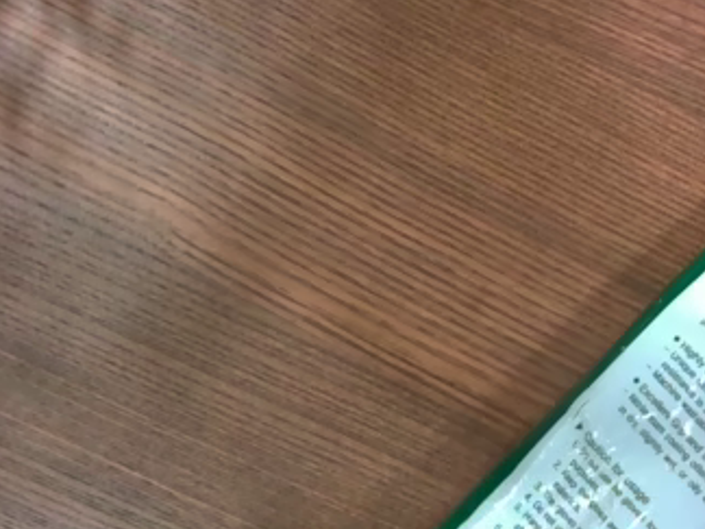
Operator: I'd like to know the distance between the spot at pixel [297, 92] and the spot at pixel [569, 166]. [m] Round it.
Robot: Roughly 0.08 meters in a straight line.
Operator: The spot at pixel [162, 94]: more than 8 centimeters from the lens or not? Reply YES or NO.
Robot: YES
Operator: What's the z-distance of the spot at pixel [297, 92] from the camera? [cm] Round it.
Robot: 20 centimeters.
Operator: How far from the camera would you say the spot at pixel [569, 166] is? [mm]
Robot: The camera is 195 millimeters from the spot at pixel [569, 166].
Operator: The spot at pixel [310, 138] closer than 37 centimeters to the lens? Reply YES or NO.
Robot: YES
